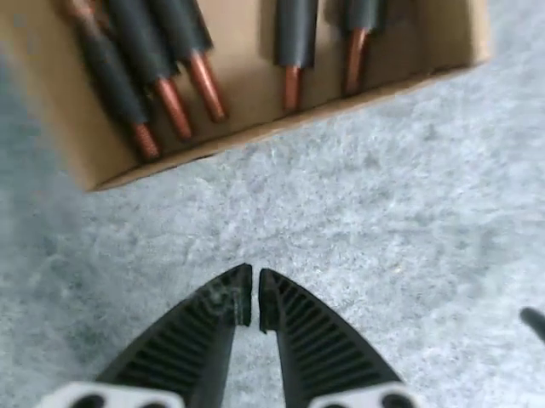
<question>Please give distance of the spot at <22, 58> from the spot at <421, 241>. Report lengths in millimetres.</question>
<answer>186</answer>
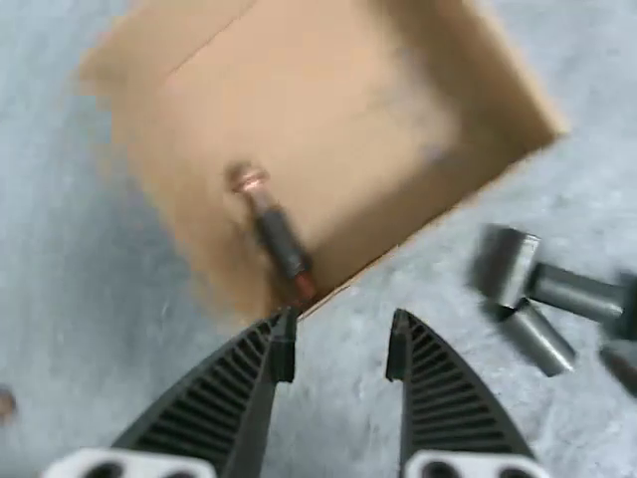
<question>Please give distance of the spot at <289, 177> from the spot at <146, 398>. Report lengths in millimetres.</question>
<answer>158</answer>
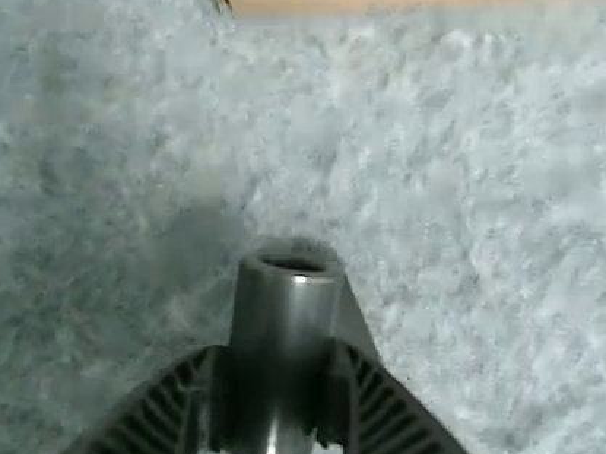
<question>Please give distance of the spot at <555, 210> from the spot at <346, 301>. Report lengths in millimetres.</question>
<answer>56</answer>
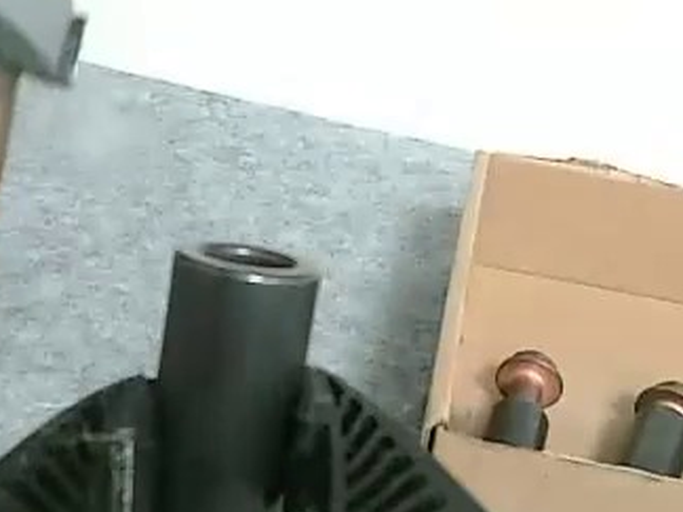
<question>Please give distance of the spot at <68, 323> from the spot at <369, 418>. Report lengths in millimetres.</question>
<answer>237</answer>
